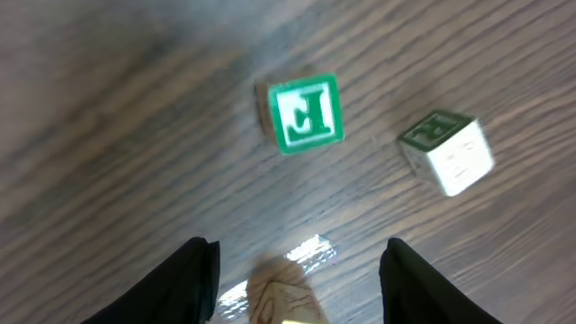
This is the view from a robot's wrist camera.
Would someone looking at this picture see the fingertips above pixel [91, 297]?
yes

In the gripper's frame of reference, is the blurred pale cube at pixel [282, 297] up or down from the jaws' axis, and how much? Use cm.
9 down

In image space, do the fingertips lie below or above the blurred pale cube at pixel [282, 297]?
above

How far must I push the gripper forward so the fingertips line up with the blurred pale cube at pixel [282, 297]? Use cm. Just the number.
6

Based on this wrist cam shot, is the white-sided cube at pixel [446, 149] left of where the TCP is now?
no

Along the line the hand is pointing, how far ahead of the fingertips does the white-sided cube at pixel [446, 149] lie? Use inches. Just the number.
3

